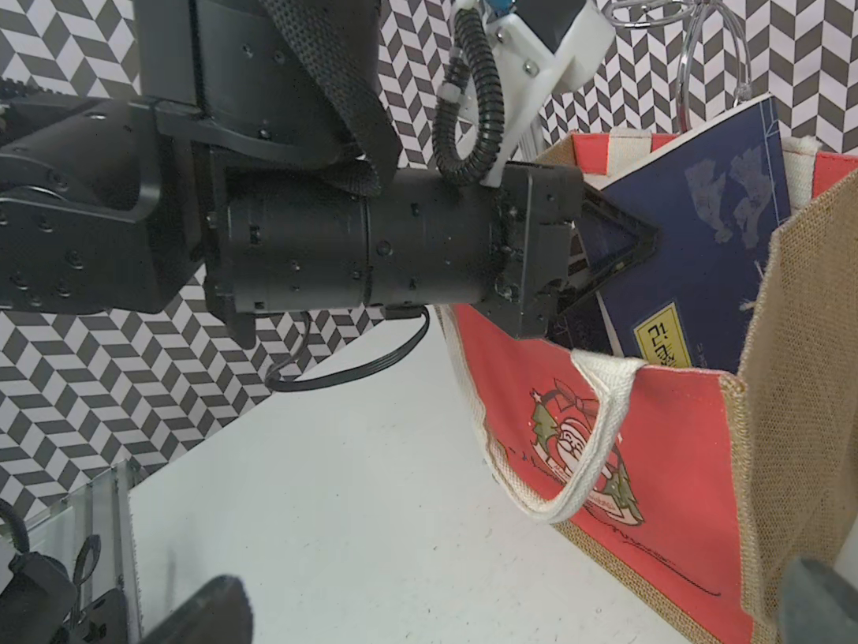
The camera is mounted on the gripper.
| left or right from the jaws to the canvas bag at (x=668, y=461) | right |
| the canvas bag at (x=668, y=461) ahead of fingertips along the approach axis (metres) | 0.129 |
| the loose handle at (x=601, y=429) lateral offset from jaws (metres; use signs: + is right) | 0.053 |
